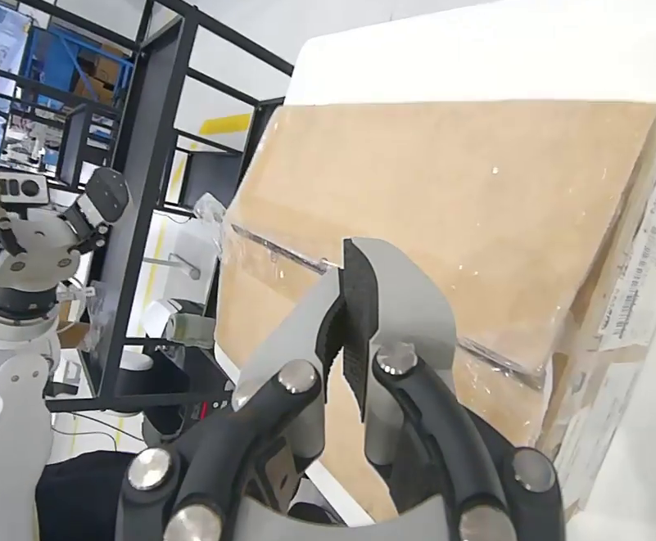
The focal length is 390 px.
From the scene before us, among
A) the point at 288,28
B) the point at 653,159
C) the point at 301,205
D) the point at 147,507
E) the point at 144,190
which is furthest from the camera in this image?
the point at 288,28

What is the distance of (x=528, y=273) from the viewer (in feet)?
0.54

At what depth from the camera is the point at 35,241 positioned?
354mm

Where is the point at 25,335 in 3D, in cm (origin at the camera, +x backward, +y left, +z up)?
(-39.6, 29.2, -6.6)

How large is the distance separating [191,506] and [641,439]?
12.46 inches

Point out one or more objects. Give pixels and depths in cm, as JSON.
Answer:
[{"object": "single plain brown cardboard box", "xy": [459, 186], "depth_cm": 19.6}]

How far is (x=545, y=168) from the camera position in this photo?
165 millimetres

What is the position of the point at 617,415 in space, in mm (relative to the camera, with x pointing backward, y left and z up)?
(-253, -192, -100)

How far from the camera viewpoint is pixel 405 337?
8.7 centimetres

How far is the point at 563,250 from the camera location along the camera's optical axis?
0.16 m

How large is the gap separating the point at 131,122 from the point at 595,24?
0.95 metres

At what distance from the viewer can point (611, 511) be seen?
0.27 meters

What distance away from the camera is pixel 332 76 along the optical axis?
0.59 metres

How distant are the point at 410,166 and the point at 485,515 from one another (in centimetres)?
18.9

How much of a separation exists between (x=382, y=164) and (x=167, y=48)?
0.81 metres

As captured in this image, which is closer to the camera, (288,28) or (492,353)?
(492,353)

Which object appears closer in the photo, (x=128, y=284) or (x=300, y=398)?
(x=300, y=398)

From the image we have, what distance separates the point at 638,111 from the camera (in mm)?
141
